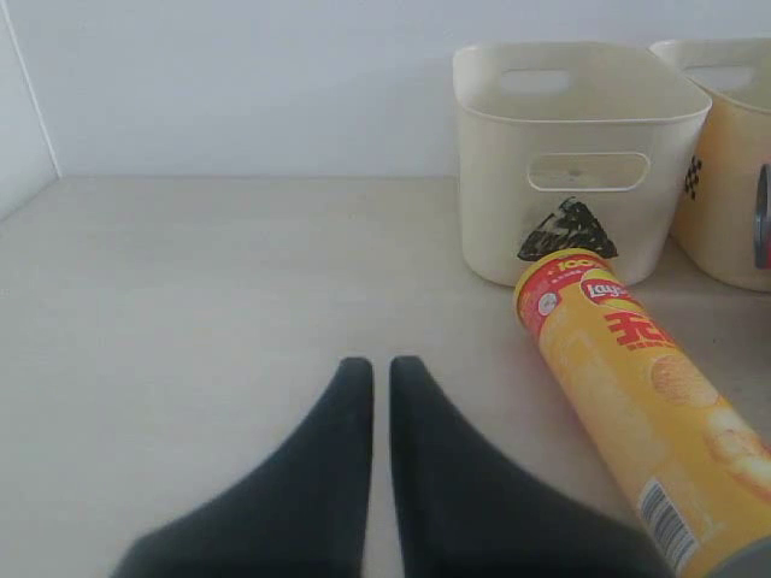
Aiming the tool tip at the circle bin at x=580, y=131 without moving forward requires 12.5 cm to the right and 1.6 cm up.
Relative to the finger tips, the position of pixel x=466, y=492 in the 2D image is lower.
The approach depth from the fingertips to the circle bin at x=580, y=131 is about 28.7 cm.
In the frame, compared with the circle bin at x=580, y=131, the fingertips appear lower.
